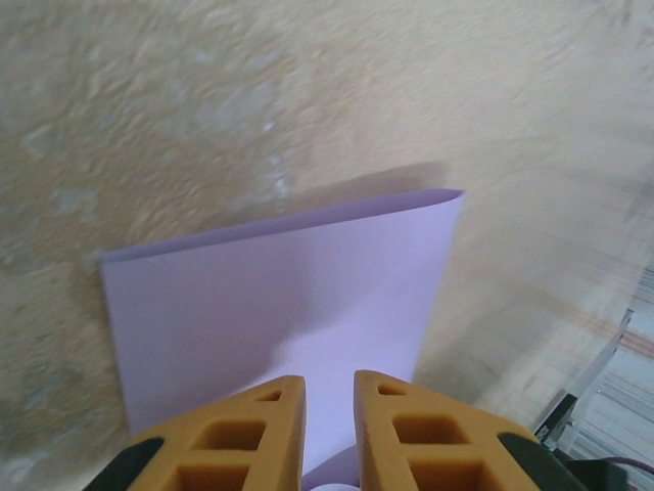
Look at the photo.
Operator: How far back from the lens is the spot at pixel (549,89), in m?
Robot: 0.148
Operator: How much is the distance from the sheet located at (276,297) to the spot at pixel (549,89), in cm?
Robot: 13.1
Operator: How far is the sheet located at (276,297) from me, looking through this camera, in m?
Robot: 0.094
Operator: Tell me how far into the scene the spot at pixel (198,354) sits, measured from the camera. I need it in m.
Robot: 0.086
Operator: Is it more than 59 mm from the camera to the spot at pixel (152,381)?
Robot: Yes
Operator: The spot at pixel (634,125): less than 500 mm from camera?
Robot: Yes
